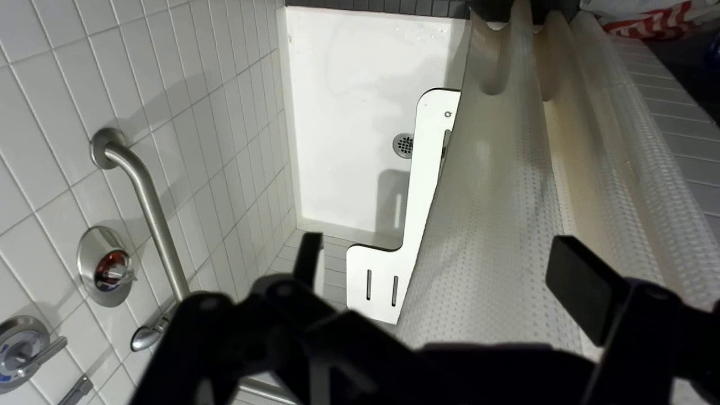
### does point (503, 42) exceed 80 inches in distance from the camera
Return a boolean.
false

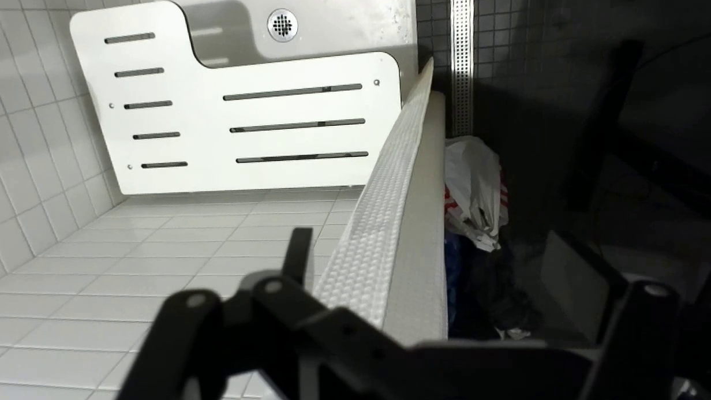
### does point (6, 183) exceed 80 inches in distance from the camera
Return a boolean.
false

